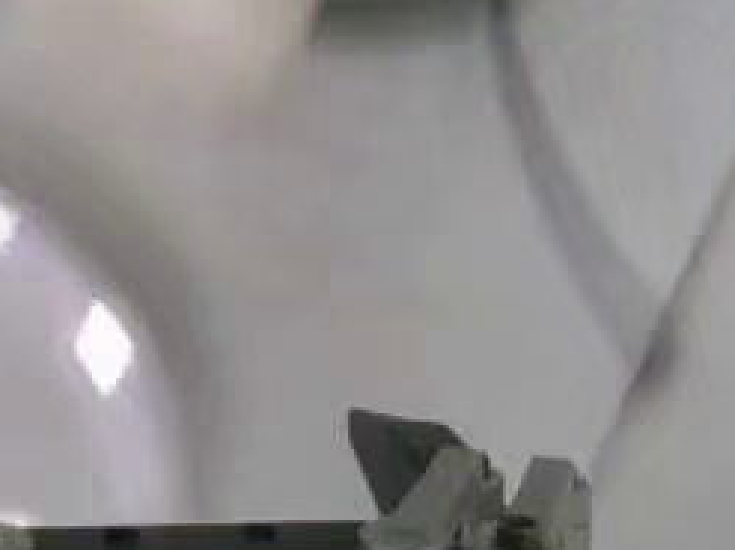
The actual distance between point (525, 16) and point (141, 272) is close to 25.0 cm.
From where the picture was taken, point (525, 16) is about 54.7 cm away.
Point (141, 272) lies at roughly 45.7 cm from the camera.
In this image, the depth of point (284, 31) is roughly 27.8 cm.
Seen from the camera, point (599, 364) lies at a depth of 56.5 cm.
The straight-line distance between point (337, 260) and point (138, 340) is 11.6 cm.
